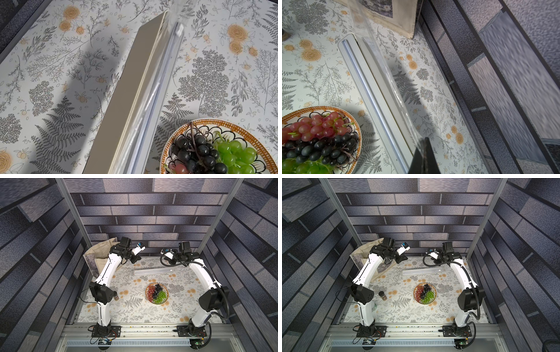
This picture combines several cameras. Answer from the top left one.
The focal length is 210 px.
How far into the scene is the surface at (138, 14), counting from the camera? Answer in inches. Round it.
I'd say 21 inches.
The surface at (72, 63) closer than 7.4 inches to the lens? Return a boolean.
false
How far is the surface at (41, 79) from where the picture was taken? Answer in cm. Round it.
Roughly 42 centimeters from the viewpoint.
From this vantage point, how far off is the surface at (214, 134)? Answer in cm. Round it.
That's 43 centimeters.
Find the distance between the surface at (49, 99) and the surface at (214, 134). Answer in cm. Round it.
Roughly 33 centimeters.
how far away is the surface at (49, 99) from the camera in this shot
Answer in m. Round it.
The surface at (49, 99) sits about 0.40 meters away.
